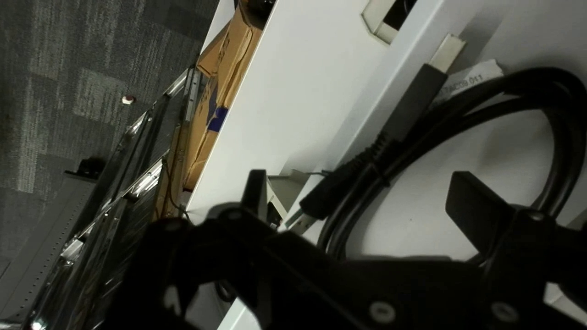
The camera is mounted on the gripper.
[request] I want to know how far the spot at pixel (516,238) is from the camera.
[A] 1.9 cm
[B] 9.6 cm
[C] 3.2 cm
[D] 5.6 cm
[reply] B
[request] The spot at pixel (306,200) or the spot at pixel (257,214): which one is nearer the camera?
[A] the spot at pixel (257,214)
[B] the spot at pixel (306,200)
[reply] A
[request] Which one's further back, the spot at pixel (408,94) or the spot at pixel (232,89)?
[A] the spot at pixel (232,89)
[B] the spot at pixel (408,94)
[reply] A
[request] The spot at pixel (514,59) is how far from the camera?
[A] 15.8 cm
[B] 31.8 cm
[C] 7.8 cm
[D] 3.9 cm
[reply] A
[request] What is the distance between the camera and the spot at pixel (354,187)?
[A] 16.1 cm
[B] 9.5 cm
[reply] A
